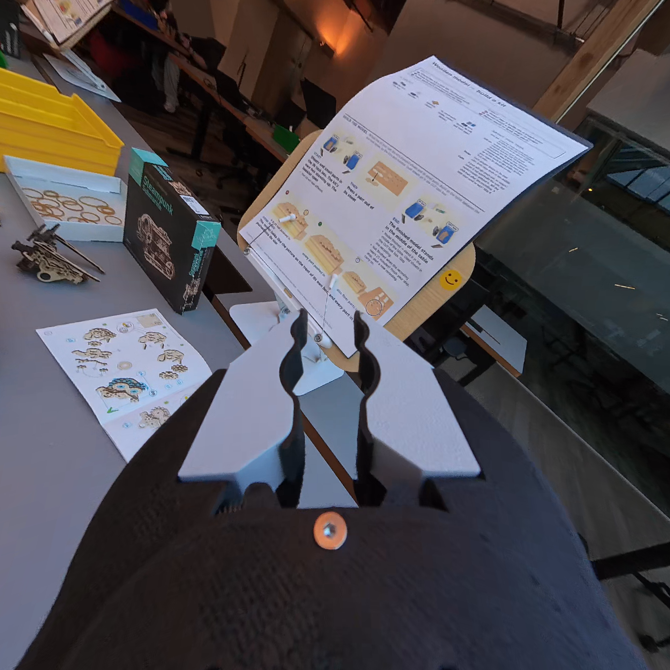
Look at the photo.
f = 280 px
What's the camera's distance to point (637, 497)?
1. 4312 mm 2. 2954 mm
2.
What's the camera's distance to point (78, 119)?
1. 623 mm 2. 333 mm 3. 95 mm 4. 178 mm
1.
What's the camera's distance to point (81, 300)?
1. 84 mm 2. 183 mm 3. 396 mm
3.
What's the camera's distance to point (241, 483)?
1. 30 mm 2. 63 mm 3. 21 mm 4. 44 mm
2.
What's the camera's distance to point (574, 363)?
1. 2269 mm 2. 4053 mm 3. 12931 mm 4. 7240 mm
2.
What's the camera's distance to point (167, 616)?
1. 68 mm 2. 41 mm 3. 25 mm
2.
